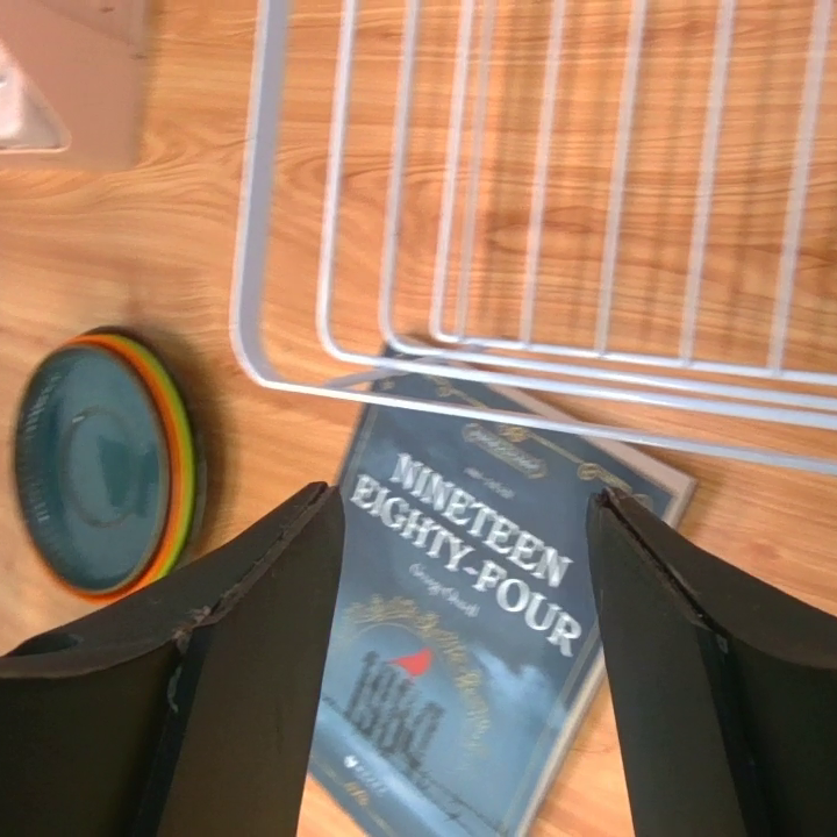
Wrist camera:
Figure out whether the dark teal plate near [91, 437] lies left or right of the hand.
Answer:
left
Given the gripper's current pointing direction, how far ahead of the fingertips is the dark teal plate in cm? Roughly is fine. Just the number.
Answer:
18
